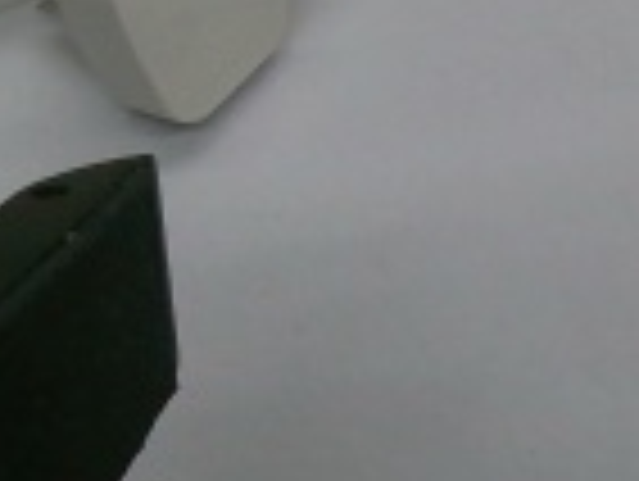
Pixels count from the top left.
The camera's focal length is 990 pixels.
Query: Depth to the spot at [56, 111], please. Answer in metres. Digits only.
Result: 0.19
Query: Compute the depth of the spot at [478, 333] in camera coordinates. Answer in metres. Digits only.
Result: 0.17
Query: How much further from the lens than the spot at [111, 215] is the spot at [346, 301]? Answer in metres. Digits only.
Result: 0.09
Query: Depth estimate for the spot at [437, 378], please. Answer in metres. Digits only.
Result: 0.17
